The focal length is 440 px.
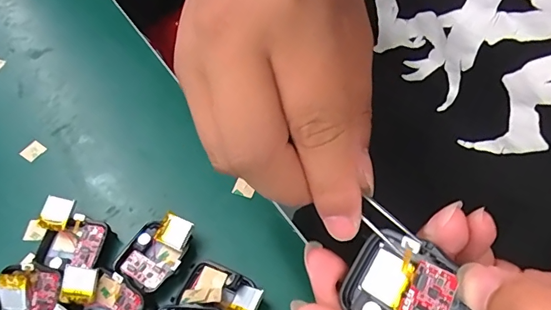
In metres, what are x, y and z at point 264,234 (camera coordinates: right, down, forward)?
(-0.007, 0.054, 0.300)

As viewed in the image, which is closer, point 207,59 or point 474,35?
point 207,59

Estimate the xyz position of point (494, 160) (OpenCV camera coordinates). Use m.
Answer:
(0.110, 0.003, 0.222)

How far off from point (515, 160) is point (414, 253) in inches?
3.56

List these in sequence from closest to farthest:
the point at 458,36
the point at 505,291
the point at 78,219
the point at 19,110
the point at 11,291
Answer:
1. the point at 505,291
2. the point at 458,36
3. the point at 11,291
4. the point at 78,219
5. the point at 19,110

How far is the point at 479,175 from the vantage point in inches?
9.08

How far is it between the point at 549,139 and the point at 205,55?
0.151 meters

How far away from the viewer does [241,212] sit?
30.7 cm

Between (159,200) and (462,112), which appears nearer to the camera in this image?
(462,112)

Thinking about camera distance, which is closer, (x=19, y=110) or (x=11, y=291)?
(x=11, y=291)

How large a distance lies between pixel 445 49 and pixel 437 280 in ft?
0.392

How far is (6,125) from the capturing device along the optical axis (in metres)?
0.357

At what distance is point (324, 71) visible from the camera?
14.8 cm

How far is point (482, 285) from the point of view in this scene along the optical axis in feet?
0.456

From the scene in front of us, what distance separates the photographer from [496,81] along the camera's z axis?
0.662 ft

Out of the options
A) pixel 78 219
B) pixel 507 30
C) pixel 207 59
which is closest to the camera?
pixel 207 59

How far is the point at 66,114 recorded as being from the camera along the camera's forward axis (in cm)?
36.8

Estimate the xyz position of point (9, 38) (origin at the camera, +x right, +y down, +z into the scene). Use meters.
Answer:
(-0.257, -0.112, 0.427)

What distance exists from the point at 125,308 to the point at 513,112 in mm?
230

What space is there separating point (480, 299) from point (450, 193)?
0.115m

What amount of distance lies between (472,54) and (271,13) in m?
0.113

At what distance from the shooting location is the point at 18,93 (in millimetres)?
382

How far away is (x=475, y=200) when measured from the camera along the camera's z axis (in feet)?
0.768
